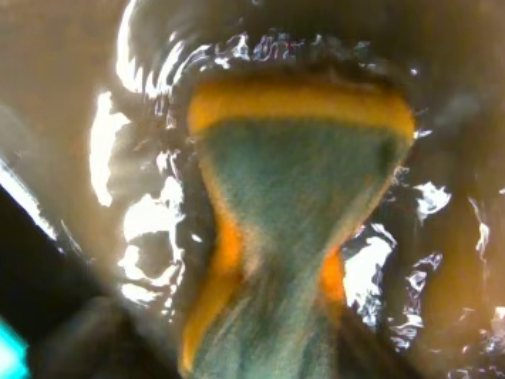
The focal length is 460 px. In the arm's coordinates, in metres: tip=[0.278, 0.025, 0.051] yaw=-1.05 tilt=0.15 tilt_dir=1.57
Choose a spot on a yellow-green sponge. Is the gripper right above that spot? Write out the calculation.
Yellow-green sponge: at (292, 208)
Spot straight below the gripper: (236, 255)
Offset right in the image ≈ 0.013 m
Offset up in the image ≈ 0.016 m
Image right, in the arm's axes = (cos(yaw), sin(yaw)) = (cos(-1.05), sin(-1.05)) = (0.498, -0.867)
Image up, in the arm's axes = (-sin(yaw), cos(yaw)) = (0.867, 0.498)
Move = offset right · image right + offset up · image up = 0.013 · (0.498, -0.867) + 0.016 · (0.867, 0.498) = (0.020, -0.003) m
Target = tip + move = (0.278, 0.025) + (0.020, -0.003) = (0.298, 0.022) m
Length of the move = √(0.020² + (-0.003)²) = 0.02022 m
Lined up (within 0.02 m)? 0.02022 ≥ 0.02, so no
